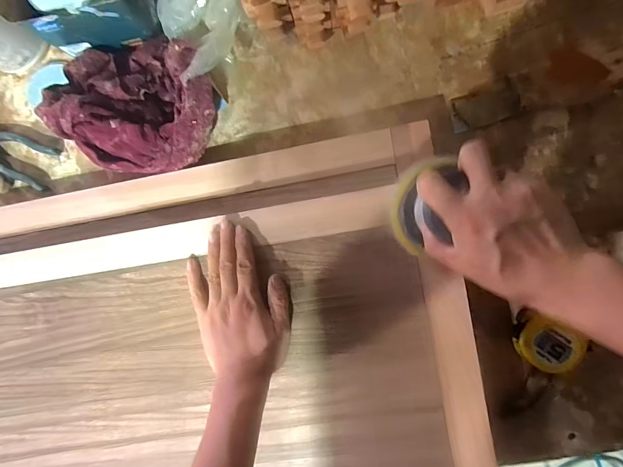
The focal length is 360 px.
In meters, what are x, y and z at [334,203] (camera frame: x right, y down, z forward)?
(0.027, -0.036, 0.431)

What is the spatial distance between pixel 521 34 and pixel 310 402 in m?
0.522

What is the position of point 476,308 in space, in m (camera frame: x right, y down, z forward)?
(0.227, 0.103, 0.504)

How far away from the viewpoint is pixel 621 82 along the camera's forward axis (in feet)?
1.465

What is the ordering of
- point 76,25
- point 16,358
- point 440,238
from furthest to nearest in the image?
point 16,358
point 76,25
point 440,238

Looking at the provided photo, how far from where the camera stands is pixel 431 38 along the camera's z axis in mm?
468

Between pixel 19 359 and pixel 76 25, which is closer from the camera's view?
pixel 76 25

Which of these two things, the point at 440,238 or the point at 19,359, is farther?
the point at 19,359

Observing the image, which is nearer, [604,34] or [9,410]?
[604,34]

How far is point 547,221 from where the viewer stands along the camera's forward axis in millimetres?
296

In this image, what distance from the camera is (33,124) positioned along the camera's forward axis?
0.527 metres

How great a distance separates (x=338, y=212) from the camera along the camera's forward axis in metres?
0.427

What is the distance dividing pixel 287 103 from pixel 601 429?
1.866ft

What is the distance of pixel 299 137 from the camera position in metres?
0.486

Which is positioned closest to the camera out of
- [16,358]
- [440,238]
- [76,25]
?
[440,238]

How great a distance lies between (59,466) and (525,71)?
2.601 feet

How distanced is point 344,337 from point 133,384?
0.280 meters

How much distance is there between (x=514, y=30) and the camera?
45.7 cm

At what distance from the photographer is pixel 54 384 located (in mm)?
460

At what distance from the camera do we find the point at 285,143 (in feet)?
1.597

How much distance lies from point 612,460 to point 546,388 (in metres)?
1.023

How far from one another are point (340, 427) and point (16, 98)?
673mm

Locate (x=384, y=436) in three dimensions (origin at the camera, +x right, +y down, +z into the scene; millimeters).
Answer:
(85, 242, 429)
